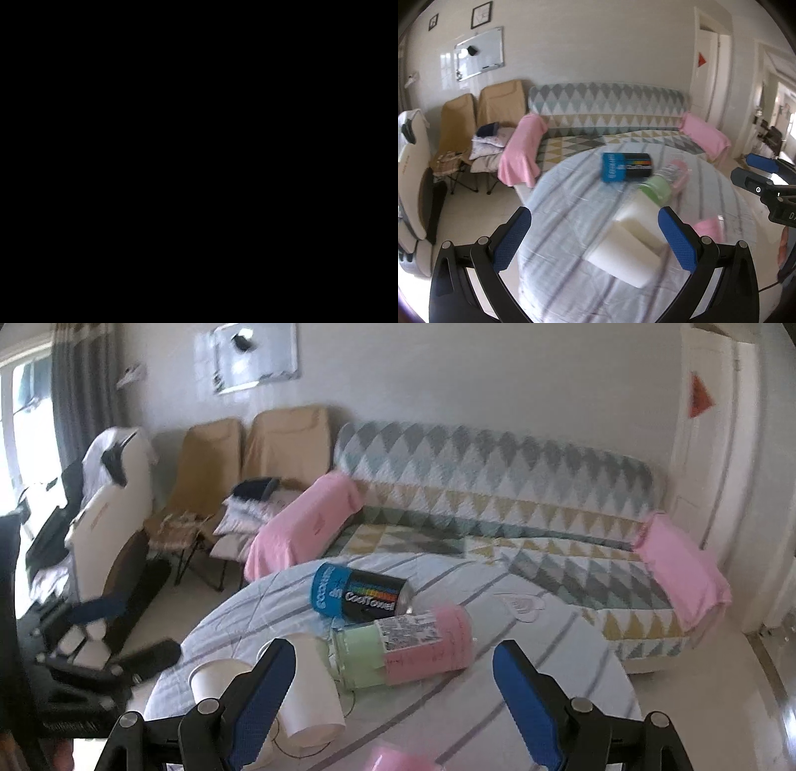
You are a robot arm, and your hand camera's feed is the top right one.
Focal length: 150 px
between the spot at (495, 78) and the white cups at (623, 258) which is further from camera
The spot at (495, 78) sits farther back.
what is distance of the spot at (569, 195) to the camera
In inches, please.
I'd estimate 12.0 in.
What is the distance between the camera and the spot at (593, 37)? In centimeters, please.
The depth is 103.1 cm.
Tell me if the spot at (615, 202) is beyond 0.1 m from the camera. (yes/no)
yes
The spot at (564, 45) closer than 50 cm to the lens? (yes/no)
no
